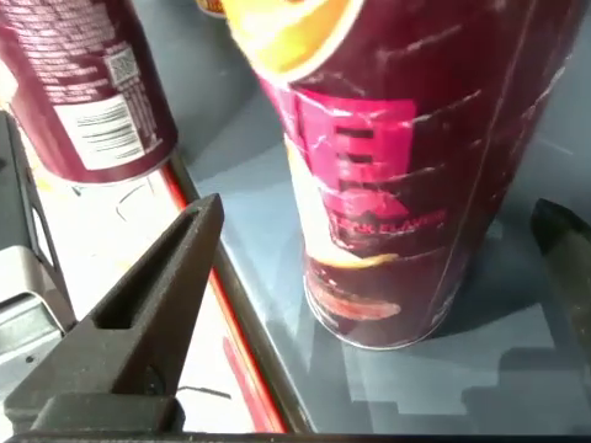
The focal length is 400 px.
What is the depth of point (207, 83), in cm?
25.5
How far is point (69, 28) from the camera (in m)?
0.132
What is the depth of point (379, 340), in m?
0.155
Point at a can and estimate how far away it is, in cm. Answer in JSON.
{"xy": [70, 44], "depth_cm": 13.6}
